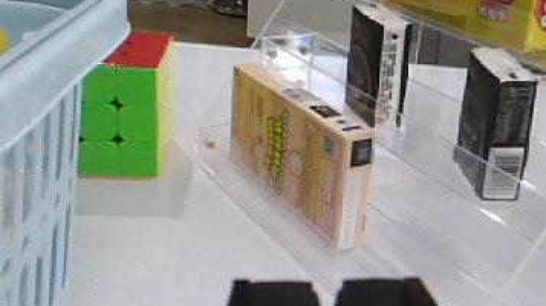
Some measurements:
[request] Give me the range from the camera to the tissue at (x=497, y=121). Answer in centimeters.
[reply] 40.5cm.
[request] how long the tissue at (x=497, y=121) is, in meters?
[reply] Approximately 0.082m.
